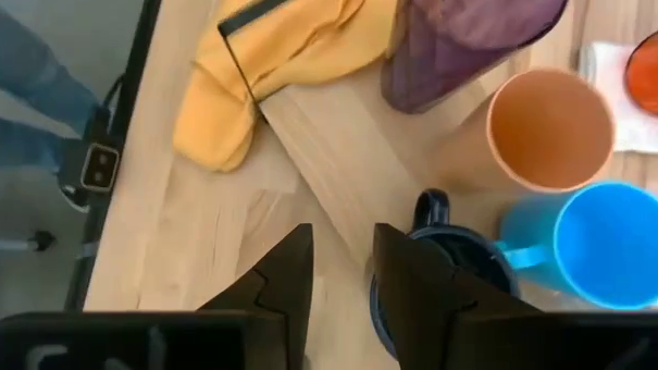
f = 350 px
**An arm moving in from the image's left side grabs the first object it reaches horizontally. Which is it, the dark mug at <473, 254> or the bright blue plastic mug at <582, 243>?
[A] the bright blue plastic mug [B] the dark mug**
B

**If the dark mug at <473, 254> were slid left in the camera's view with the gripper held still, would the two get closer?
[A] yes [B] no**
A

